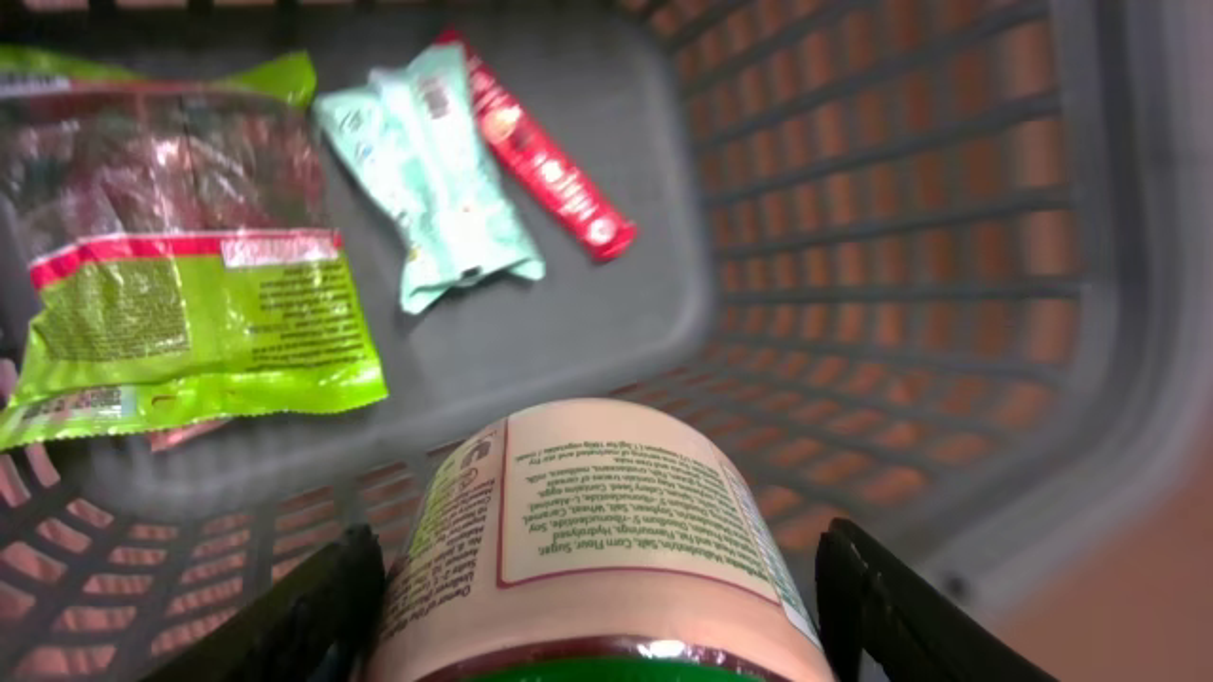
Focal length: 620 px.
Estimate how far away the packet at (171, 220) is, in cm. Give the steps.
Real span ≈ 14.1 cm
Edge pixels: (157, 86), (193, 423)
Span in pixels = √((193 - 157)² + (423 - 86)²) = 339 px
Depth = focal length × real span / span in pixels = 620 × 14.1 / 339 = 25.8 cm
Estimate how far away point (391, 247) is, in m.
0.329
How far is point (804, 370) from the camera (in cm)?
32.1
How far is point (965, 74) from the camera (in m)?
0.268
